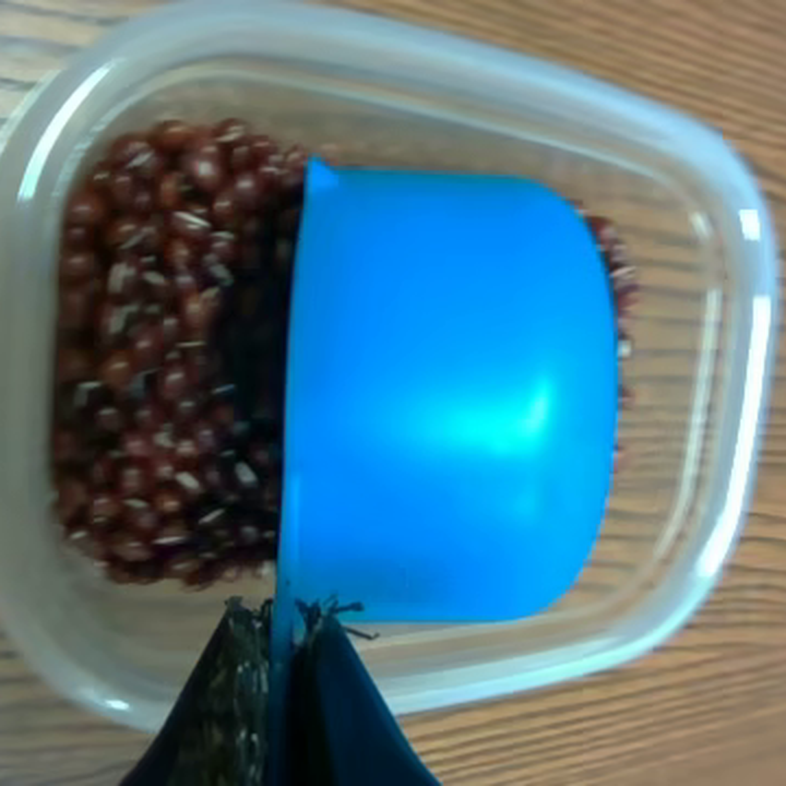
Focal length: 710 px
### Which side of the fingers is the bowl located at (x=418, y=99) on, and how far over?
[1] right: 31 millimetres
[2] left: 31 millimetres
[1] right: 31 millimetres

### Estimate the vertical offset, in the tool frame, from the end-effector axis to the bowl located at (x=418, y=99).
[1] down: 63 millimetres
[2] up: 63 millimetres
[2] up: 63 millimetres

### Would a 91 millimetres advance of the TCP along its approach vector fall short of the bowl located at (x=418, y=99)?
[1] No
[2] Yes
[2] Yes

